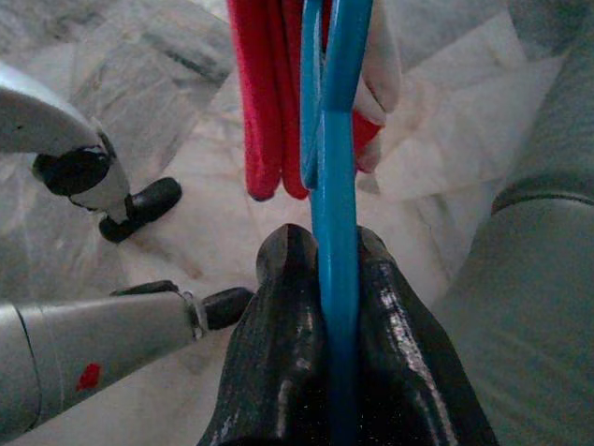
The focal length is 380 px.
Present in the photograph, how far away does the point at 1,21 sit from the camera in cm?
90.5

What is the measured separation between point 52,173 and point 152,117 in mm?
423

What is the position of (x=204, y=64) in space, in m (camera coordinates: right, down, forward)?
(-0.209, -0.357, 0.849)

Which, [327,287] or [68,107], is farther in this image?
[68,107]

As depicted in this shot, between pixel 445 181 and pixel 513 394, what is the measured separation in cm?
53.0

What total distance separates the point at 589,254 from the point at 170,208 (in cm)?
67.8

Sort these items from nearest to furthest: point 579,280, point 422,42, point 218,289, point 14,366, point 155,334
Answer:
point 14,366
point 579,280
point 155,334
point 218,289
point 422,42

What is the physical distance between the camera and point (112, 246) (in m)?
0.761

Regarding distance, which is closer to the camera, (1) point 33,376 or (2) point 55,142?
(1) point 33,376

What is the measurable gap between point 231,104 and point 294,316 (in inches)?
32.20

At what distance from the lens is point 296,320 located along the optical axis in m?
0.060

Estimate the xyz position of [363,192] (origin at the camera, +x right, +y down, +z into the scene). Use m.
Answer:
(0.133, -0.059, 0.758)

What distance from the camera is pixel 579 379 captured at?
27.9cm

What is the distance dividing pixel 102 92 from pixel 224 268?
501 millimetres

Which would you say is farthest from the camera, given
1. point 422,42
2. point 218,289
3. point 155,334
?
point 422,42

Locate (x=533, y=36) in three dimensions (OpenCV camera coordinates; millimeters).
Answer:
(526, -415, 832)

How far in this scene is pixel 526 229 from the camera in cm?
37.0

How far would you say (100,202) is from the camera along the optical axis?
0.537m

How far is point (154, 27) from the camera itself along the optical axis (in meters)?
0.876

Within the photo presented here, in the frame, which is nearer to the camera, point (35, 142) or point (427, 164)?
point (35, 142)

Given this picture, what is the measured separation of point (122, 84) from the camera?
0.850 m

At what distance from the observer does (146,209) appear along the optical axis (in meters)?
0.730

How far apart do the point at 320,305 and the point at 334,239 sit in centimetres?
1.2
